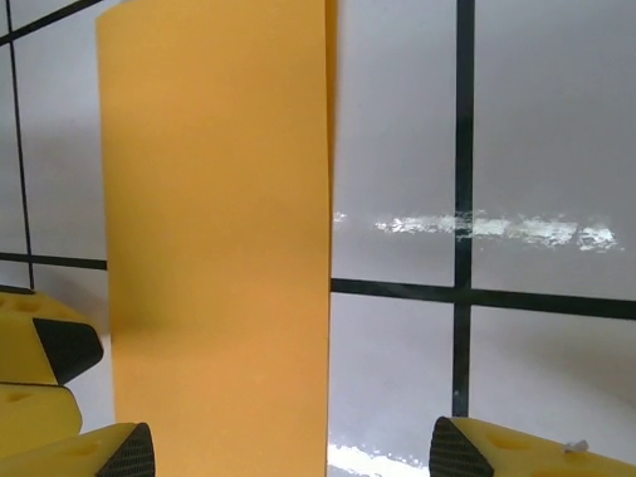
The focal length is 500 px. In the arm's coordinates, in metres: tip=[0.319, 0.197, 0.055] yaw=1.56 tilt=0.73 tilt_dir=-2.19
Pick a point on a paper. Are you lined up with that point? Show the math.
Paper: at (220, 246)
Where the gripper would land if it went straight down: (393, 384)
Error right in the image ≈ -0.057 m
Error up in the image ≈ 0.035 m
Image right, in the arm's axes = (cos(yaw), sin(yaw)) = (cos(1.56), sin(1.56)) = (0.011, 1.000)
Image up, in the arm's axes = (-sin(yaw), cos(yaw)) = (-1.000, 0.011)
Move = error right · image right + error up · image up = -0.057 · (0.011, 1.000) + 0.035 · (-1.000, 0.011) = (-0.036, -0.057) m
Target = tip + move = (0.319, 0.197) + (-0.036, -0.057) = (0.283, 0.140) m
Distance to move = √((-0.036)² + (-0.057)²) = 0.067 m
Lined up (within 0.02 m)? 0.067 ≥ 0.02, so no
